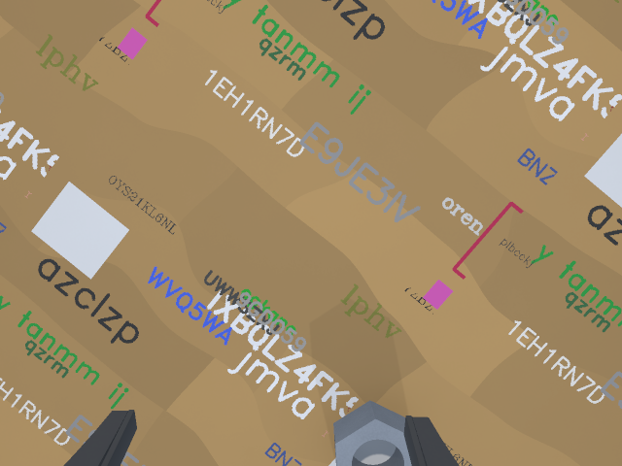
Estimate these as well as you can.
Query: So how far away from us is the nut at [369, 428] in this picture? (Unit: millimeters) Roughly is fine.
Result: 188 mm
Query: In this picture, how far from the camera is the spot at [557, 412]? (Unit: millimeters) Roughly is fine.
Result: 205 mm
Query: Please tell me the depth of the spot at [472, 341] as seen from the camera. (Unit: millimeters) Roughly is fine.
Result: 202 mm
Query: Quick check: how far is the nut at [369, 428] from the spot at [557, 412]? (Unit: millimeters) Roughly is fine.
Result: 82 mm
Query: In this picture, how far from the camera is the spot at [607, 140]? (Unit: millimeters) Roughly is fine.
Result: 195 mm
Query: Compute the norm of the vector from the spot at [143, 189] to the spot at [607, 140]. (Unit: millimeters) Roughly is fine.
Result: 187 mm
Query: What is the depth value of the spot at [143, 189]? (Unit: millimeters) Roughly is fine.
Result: 196 mm
